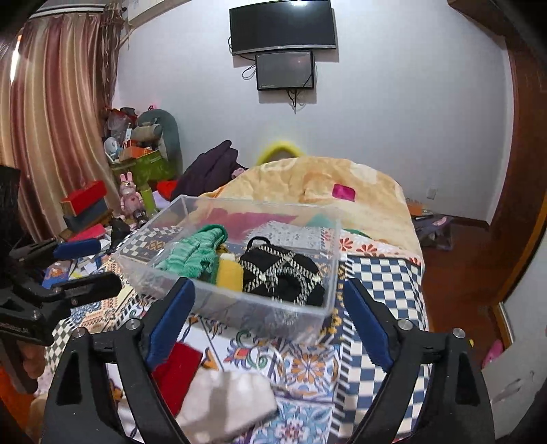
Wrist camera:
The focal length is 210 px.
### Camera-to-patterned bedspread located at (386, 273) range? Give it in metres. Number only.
0.252

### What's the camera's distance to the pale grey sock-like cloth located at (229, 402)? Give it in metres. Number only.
0.121

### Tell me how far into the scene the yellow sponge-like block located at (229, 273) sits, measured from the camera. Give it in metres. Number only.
0.195

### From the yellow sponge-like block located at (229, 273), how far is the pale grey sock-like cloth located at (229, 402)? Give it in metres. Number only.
0.120

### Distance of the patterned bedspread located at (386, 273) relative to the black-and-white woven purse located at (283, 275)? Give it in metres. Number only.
0.148

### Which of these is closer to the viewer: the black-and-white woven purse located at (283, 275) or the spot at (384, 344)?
spot at (384, 344)

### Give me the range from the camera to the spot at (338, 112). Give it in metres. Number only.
1.266

